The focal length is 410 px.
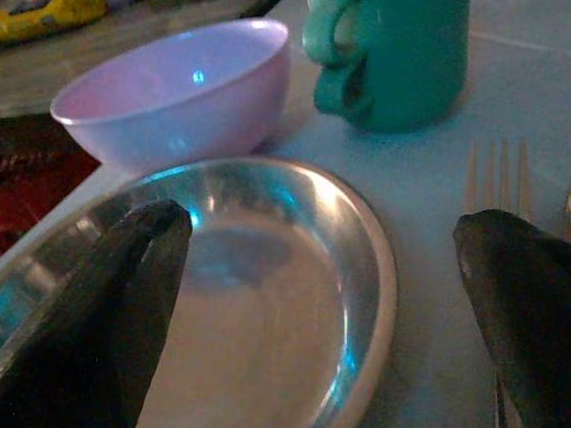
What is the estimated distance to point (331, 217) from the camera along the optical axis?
15.1 cm

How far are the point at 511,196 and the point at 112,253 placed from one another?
153 mm

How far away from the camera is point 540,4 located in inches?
12.50

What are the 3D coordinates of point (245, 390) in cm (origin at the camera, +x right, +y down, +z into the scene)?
(-1.3, 5.6, 13.0)

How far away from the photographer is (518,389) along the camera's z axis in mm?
73

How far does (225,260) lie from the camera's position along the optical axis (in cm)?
17.3

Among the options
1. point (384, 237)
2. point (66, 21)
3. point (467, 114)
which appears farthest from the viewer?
point (66, 21)

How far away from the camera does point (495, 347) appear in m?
0.08

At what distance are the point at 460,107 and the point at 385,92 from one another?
66 mm

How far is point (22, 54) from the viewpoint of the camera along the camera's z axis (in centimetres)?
74.6

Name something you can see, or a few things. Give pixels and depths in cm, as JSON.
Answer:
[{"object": "fork", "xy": [502, 189], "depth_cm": 16.9}]

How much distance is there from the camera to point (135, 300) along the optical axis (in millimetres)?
69

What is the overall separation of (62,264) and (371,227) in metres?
0.13

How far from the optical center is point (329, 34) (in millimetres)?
161

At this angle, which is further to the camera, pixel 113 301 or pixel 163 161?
pixel 163 161

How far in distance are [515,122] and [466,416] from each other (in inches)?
6.03

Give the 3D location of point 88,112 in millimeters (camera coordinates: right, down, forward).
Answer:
(-117, -61, 237)

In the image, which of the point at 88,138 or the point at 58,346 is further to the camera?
the point at 88,138
